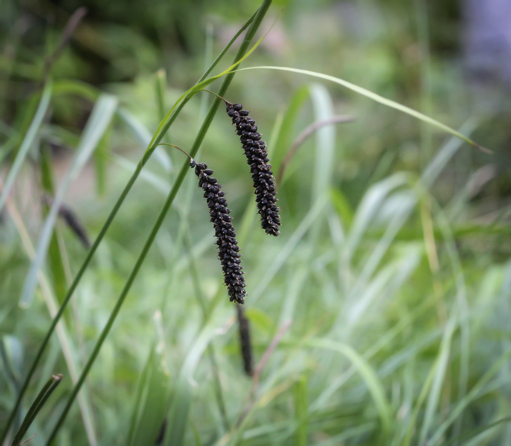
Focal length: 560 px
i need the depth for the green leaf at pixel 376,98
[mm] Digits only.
154

